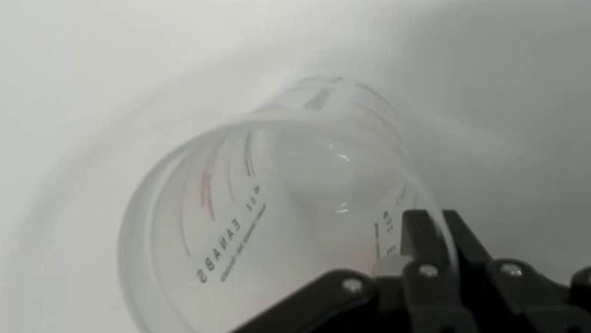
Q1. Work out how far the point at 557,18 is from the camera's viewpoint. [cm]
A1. 25.0 centimeters

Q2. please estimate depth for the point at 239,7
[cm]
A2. 25.4 centimeters

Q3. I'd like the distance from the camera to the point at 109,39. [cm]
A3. 26.0 centimeters

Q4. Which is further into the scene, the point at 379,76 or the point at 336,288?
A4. The point at 379,76

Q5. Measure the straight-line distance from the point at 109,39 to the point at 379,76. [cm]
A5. 12.6 centimeters

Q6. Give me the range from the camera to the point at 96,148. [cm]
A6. 27.6 centimeters

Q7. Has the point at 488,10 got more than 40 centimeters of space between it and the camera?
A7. No

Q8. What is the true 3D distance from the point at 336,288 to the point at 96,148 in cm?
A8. 19.5 centimeters

